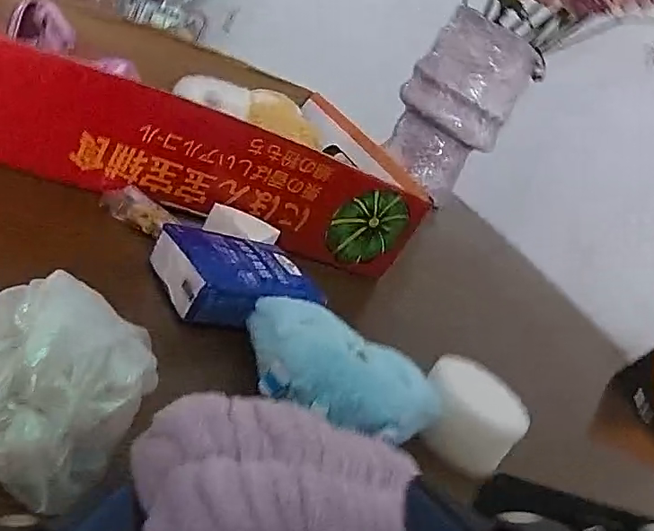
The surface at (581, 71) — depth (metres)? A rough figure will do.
0.91 metres, roughly.
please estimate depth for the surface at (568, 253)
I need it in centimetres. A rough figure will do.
87 centimetres from the camera.
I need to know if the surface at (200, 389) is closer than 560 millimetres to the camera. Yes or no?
Yes
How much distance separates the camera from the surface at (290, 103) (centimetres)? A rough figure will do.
Roughly 56 centimetres.
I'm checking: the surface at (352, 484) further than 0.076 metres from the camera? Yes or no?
Yes
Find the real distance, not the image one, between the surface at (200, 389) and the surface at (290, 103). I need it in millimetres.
About 356 millimetres, straight-line.
